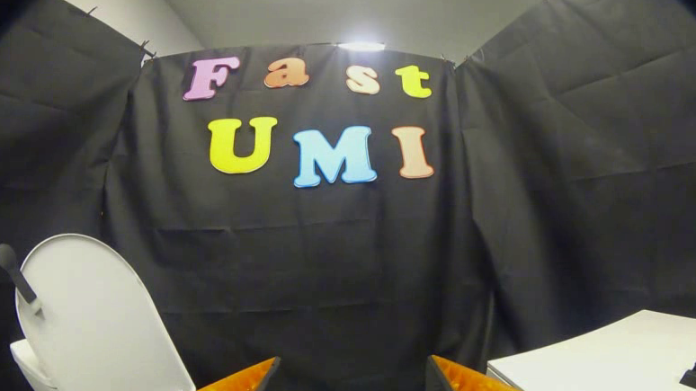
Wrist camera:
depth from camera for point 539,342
Roughly 68.6cm.
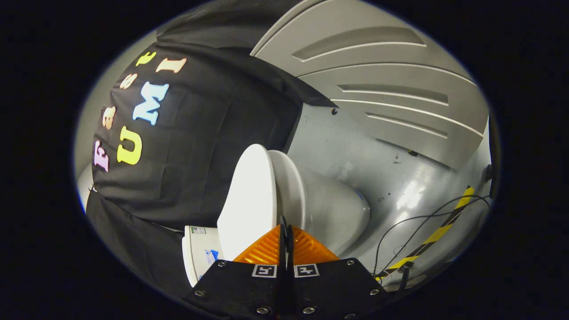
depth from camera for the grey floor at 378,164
Roughly 50.8cm.
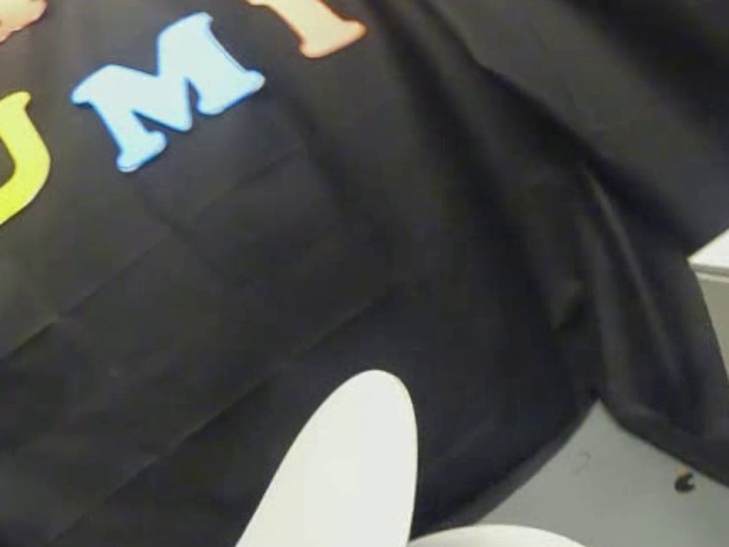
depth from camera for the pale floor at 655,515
Roughly 76.0cm.
